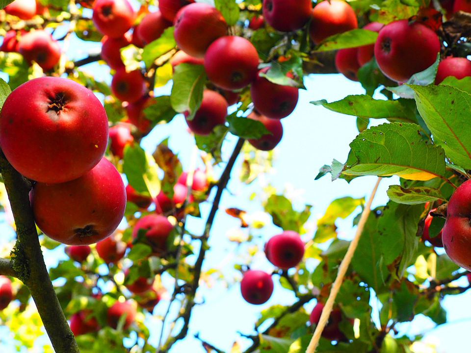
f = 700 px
Tell me if the apple leaf @ <395, 154> is beyond 200 millimetres from the camera. -> Yes.
distance camera the ripe red apple @ <81, 206>
Answer in a sentence. -> In camera coordinates, the ripe red apple @ <81, 206> has a depth of 578 millimetres.
From where the camera sits, does the spot at pixel <42, 219> lie nearer than the small red apple @ <256, 287>? -> Yes.
